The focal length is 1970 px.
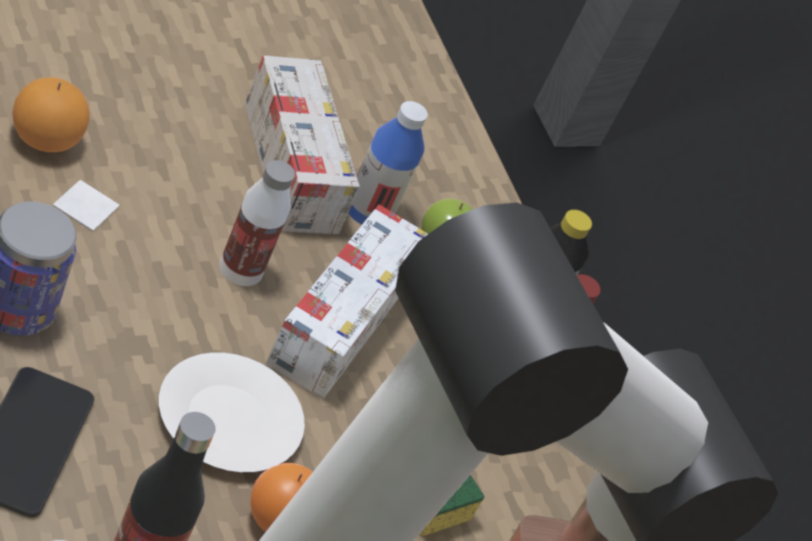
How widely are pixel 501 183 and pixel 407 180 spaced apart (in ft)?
0.653

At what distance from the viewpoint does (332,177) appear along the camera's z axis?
2099mm

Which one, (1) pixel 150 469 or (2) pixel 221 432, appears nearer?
(1) pixel 150 469

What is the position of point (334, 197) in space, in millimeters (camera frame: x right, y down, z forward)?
(-77, -78, 2108)

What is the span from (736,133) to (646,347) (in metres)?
0.693

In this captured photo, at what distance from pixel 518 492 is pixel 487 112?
1.786 meters

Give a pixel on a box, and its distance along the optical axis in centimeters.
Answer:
(344, 303), 198.8 centimeters

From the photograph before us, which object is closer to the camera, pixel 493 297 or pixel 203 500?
pixel 493 297

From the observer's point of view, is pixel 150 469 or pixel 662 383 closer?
pixel 662 383

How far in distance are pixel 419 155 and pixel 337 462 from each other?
2.930 ft

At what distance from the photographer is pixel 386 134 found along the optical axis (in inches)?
82.98

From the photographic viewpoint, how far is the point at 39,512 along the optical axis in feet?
5.828

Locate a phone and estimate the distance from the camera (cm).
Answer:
(37, 436), 183.0 cm

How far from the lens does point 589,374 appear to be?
45.78 inches

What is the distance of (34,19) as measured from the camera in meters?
2.231

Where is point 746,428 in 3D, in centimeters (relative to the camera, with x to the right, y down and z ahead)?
(58.0, 27.0, 335.1)

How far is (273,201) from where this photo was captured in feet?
6.491

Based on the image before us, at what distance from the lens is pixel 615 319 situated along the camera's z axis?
3.427 metres

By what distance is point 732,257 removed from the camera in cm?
364.8
